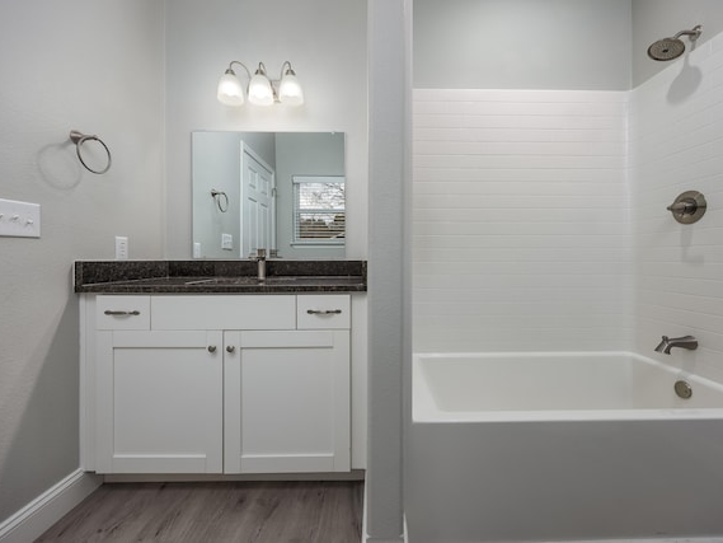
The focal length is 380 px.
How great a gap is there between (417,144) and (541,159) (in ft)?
2.17

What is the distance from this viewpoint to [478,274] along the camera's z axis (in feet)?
6.55

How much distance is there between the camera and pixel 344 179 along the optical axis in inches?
86.5

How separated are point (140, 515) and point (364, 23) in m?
2.56

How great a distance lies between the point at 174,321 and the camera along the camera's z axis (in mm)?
1617

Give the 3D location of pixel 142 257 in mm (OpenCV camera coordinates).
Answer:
(-1158, -75, 2091)

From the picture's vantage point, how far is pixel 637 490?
1.16 m

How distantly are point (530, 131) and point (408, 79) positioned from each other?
3.62 feet

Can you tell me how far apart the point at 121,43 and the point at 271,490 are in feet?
7.15

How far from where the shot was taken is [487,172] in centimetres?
198

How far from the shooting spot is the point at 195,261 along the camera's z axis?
2244mm

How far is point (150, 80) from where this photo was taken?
211 cm

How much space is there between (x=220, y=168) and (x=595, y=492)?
88.7 inches

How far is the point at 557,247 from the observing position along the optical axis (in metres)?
1.97

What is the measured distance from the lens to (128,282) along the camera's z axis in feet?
5.89

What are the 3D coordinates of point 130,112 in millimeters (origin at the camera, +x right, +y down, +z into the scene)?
(-1149, -792, 1963)

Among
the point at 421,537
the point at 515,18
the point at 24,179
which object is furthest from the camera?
the point at 515,18

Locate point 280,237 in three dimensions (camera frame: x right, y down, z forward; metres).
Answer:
(-0.47, -0.20, 2.24)

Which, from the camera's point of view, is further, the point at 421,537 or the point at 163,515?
the point at 163,515

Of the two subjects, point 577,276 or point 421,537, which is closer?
point 421,537

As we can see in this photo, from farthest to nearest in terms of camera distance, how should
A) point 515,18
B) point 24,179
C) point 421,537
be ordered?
point 515,18 > point 24,179 > point 421,537

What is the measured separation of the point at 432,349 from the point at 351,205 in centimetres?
92

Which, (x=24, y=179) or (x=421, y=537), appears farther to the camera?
(x=24, y=179)
